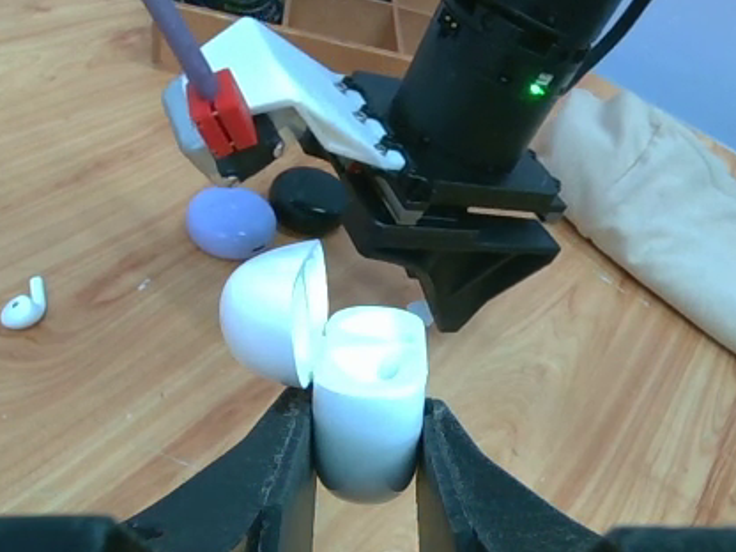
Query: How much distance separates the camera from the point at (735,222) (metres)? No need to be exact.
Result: 0.49
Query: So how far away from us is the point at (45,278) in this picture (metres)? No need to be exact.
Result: 0.34
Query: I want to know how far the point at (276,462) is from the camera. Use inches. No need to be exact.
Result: 4
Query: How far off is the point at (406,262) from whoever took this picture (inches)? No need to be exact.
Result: 11
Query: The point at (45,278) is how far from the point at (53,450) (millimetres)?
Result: 99
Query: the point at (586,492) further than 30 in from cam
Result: nope
